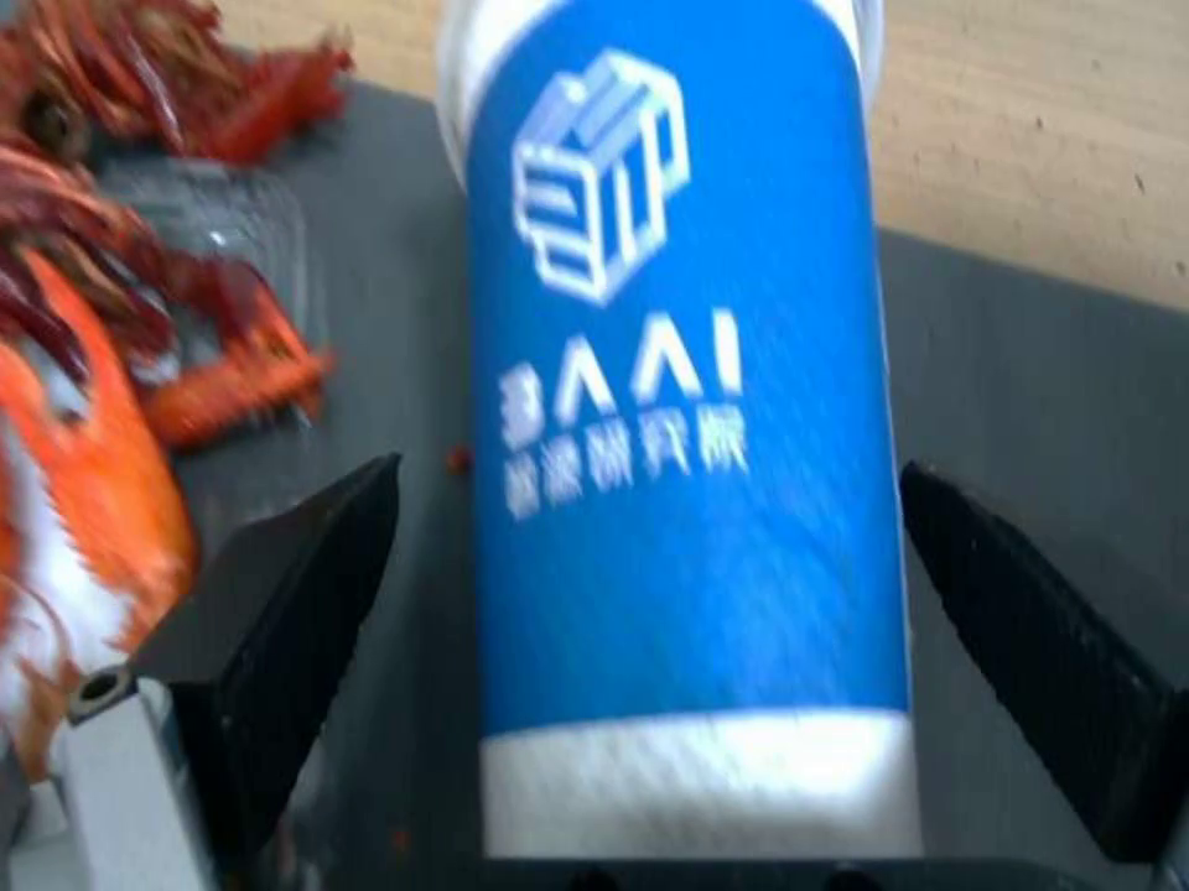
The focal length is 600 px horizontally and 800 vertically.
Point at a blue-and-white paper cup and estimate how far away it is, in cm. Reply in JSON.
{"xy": [695, 663], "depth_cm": 7.1}
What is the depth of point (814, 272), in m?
0.09
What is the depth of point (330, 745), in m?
0.12
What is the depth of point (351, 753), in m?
0.12
